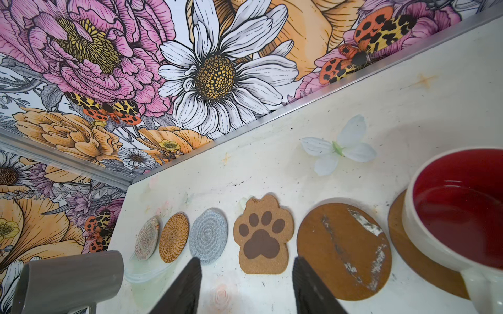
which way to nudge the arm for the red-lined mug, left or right Right
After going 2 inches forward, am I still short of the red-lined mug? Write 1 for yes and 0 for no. 1
